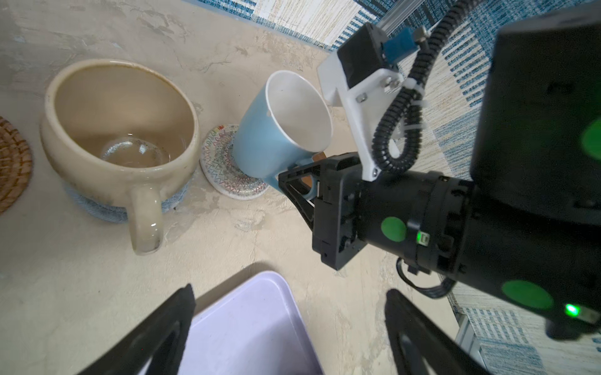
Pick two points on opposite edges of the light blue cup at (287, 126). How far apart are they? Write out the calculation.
Real size ≈ 11.2 cm
Edges: (254, 177), (314, 88)
Apparent size = sqrt((314 - 254)^2 + (177 - 88)^2) = 107 px
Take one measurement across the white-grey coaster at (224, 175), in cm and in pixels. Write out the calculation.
Real size ≈ 9.9 cm
Edges: (210, 130), (247, 199)
Apparent size = sqrt((247 - 210)^2 + (199 - 130)^2) = 78 px
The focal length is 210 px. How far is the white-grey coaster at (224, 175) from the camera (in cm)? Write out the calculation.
Distance from the camera = focal length * real size / apparent size = 210 * 9.9 / 78 = 26.7 cm
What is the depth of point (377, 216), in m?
0.137
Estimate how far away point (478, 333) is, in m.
0.516
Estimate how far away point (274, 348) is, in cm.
23.8
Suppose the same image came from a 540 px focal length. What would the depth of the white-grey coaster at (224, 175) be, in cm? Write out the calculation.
Distance from the camera = focal length * real size / apparent size = 540 * 9.9 / 78 = 68.5 cm
